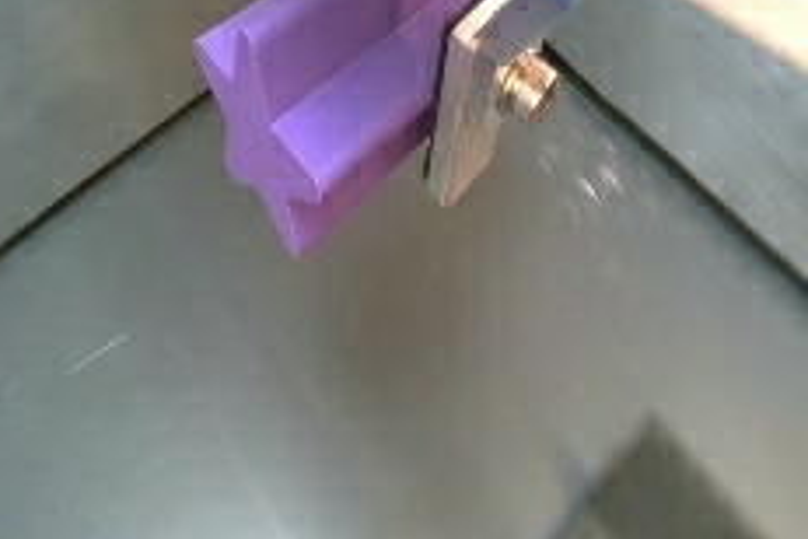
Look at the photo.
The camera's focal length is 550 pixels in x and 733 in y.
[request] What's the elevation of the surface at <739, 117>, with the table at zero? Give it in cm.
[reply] Around 3.2 centimetres.
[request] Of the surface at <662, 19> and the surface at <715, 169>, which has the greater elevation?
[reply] The surface at <662, 19>.
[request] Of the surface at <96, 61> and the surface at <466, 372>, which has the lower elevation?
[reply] The surface at <466, 372>.
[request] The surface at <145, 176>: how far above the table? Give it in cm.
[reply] Around 0.0 centimetres.
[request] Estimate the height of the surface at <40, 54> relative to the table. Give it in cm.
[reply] Around 4.8 centimetres.
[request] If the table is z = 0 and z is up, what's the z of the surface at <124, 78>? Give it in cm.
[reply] Around 2.8 centimetres.
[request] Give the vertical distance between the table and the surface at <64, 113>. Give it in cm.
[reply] Around 2.9 centimetres.
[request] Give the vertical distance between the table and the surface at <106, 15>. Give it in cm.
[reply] Around 4.7 centimetres.
